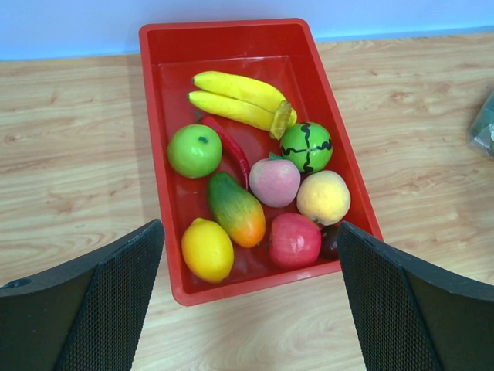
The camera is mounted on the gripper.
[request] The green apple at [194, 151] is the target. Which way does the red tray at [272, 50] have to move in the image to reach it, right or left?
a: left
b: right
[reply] a
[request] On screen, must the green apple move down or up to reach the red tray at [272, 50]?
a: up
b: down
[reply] a
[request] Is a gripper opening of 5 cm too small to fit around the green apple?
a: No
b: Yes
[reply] b
